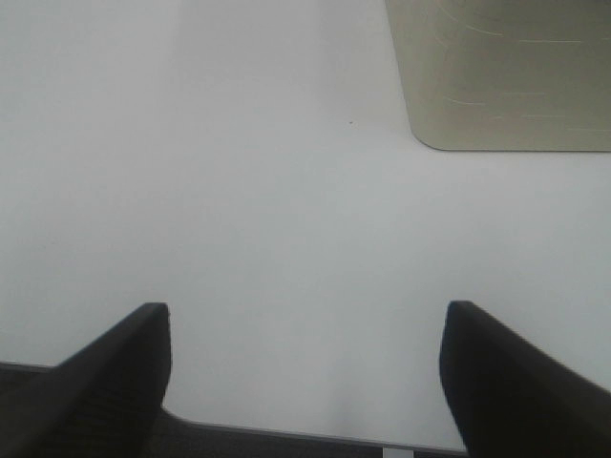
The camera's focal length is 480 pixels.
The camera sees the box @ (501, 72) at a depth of 34.9 centimetres.
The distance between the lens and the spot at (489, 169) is 41.7 centimetres.
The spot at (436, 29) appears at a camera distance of 34.3 centimetres.
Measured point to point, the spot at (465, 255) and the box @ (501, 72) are 13.8 centimetres apart.
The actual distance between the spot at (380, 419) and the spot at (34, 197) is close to 31.3 centimetres.
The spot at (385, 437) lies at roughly 29.9 centimetres from the camera.
